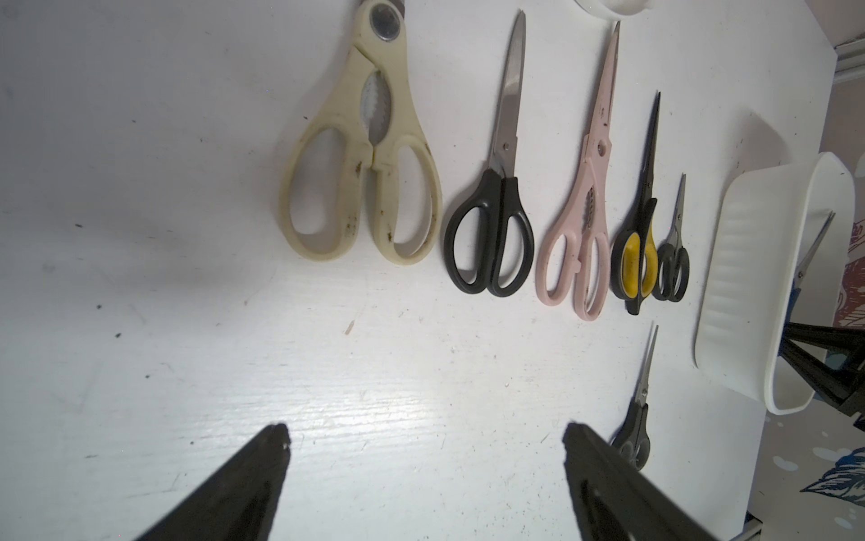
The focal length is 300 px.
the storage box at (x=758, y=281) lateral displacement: 0.316 m to the right
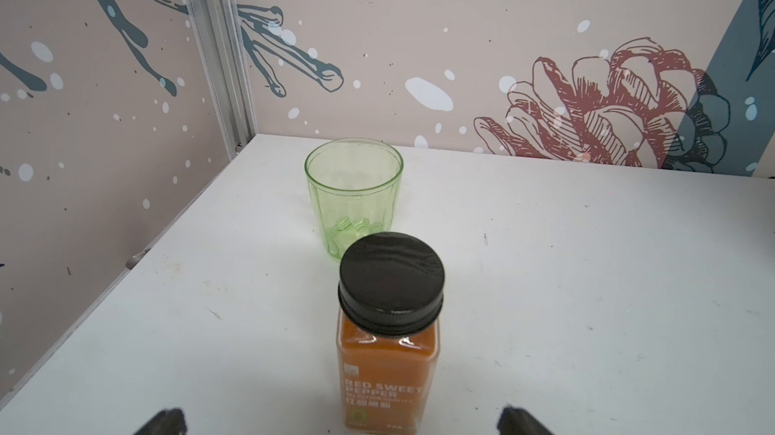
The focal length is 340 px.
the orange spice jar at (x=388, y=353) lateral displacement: 0.018 m to the right
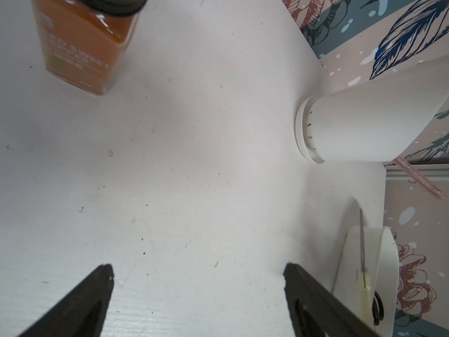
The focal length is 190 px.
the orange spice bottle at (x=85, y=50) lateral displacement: 0.064 m to the left
